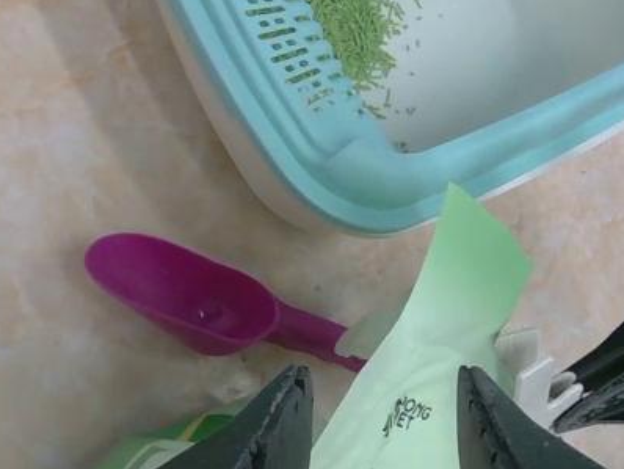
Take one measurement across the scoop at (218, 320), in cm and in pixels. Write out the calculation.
Physical size ≈ 6.0 cm
Opposite edges: (202, 354), (242, 274)
Size in pixels = √((242 - 202)² + (354 - 274)²) = 89 px
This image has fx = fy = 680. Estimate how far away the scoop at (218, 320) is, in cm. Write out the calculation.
Distance = focal length × physical size / size in pixels = 680 × 6.0 / 89 = 45.8 cm
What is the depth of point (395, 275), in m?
0.56
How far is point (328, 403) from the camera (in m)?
0.50
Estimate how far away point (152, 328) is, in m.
0.44
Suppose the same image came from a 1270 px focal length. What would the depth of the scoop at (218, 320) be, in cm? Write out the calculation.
Distance = focal length × physical size / size in pixels = 1270 × 6.0 / 89 = 85.6 cm
